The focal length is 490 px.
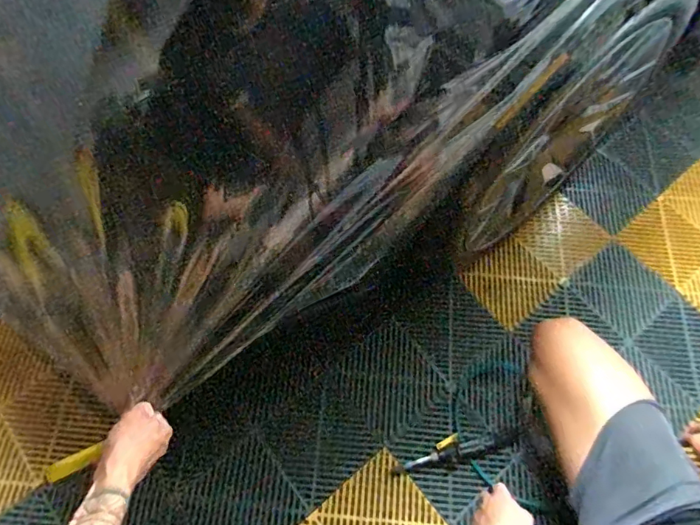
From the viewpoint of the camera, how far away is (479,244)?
1.109 m

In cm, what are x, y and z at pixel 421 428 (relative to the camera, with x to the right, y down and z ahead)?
(15.5, 36.0, 106.2)

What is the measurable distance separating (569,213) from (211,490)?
3.635ft

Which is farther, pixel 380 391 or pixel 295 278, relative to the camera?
pixel 380 391

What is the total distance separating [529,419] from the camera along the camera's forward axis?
3.478 ft

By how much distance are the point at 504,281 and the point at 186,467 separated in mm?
847

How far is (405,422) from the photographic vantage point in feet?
3.512

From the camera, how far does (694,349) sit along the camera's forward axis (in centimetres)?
116.0

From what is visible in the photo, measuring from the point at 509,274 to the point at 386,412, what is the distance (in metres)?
0.465

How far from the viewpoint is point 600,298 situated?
1.218 metres

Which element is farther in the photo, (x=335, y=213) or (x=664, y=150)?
(x=664, y=150)

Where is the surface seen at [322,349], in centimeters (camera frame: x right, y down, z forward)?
(-6.3, 20.0, 112.3)

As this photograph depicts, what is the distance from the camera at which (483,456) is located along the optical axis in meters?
1.034

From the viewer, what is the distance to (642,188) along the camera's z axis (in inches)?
53.05

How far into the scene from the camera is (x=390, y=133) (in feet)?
1.541

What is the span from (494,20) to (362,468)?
34.88 inches

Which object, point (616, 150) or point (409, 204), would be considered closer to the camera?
point (409, 204)

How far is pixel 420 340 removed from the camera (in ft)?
3.778

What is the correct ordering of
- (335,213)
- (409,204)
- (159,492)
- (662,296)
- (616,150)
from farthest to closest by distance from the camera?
(616,150), (662,296), (159,492), (409,204), (335,213)

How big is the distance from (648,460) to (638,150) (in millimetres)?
961

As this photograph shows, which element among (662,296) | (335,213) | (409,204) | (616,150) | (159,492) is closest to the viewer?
(335,213)

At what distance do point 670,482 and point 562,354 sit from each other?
23.8 cm

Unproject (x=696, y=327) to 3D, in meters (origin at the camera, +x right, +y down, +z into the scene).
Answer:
(0.836, 0.156, 1.182)
